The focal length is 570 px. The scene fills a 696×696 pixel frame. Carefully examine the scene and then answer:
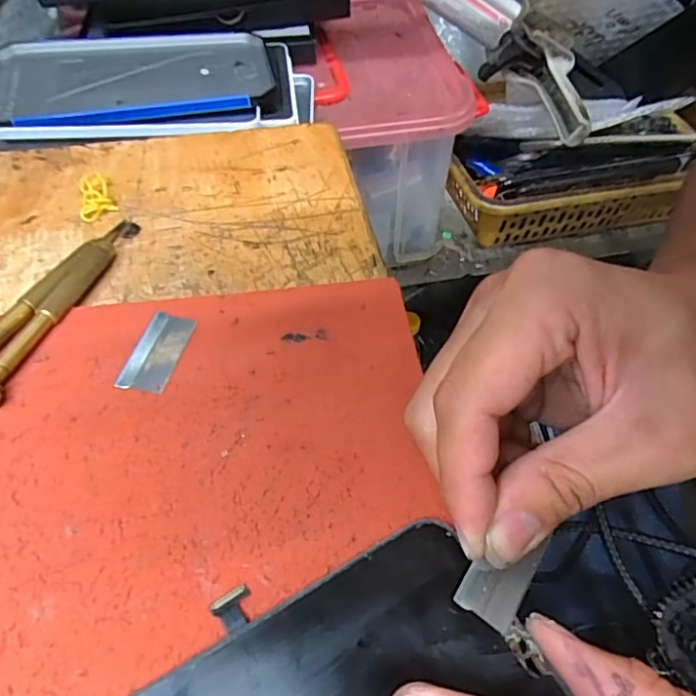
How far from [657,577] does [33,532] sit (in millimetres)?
243

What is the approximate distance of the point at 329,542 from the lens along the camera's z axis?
0.179m

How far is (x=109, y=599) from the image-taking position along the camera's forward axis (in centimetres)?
16.7

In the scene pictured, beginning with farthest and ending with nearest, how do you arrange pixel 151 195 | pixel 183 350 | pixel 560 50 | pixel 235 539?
pixel 560 50
pixel 151 195
pixel 183 350
pixel 235 539

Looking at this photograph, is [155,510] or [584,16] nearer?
[155,510]

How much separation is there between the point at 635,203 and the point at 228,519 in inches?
20.01

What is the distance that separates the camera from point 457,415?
0.158 m

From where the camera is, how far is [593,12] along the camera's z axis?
516 millimetres

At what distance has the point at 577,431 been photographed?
170mm

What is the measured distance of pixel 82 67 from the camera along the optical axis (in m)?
0.387

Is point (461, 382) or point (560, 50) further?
point (560, 50)

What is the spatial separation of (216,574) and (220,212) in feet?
0.610

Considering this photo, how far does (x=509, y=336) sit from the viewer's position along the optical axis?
159mm

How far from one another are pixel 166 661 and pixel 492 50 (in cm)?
55.7

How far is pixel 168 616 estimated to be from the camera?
164 millimetres

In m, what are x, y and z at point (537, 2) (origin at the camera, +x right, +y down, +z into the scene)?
(0.173, -0.314, 0.526)

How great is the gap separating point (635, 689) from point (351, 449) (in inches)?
4.22

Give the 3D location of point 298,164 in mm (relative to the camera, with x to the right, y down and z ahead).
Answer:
(-27, -102, 321)

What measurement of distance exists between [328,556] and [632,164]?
1.548 feet

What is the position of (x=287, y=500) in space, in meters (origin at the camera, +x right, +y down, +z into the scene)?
(-0.020, 0.051, 0.188)

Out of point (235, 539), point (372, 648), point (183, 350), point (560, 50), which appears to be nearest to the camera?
point (372, 648)

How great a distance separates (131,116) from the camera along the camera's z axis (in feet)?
1.149
